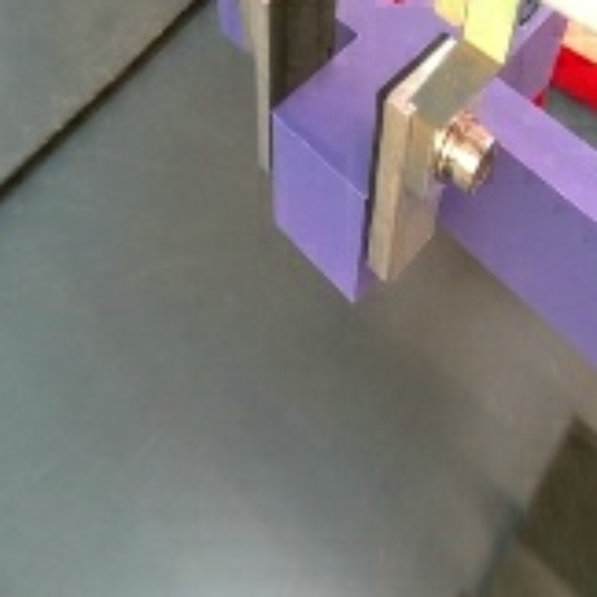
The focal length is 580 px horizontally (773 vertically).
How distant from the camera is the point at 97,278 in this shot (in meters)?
0.283

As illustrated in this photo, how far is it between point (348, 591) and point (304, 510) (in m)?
0.029

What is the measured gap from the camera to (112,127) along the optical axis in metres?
0.326

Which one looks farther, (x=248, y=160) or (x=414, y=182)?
(x=248, y=160)

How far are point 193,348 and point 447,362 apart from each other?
0.113 meters

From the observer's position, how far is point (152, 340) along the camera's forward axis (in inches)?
10.46

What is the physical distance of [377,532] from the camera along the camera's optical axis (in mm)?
221

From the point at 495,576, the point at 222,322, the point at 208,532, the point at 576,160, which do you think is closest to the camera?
the point at 576,160

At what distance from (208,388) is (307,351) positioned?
0.045 m

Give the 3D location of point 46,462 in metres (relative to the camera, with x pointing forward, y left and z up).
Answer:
(0.245, 0.107, -0.052)

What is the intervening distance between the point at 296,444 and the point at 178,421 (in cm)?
5.1

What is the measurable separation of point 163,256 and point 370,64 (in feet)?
0.509

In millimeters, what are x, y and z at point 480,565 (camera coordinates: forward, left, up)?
(212, -68, -75)

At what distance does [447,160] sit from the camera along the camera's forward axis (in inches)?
4.68

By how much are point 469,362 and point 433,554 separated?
0.212 ft

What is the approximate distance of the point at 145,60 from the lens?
0.348 m

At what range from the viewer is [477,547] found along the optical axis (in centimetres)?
21.5

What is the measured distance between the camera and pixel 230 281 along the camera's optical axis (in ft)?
0.904

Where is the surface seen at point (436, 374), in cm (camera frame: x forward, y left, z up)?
(24.6, -5.9, -2.4)

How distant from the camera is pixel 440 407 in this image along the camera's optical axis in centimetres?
24.0

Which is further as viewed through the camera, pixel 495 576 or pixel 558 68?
pixel 558 68

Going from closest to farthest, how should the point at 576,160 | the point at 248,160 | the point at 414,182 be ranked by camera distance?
the point at 414,182 < the point at 576,160 < the point at 248,160

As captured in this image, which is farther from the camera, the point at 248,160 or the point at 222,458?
the point at 248,160
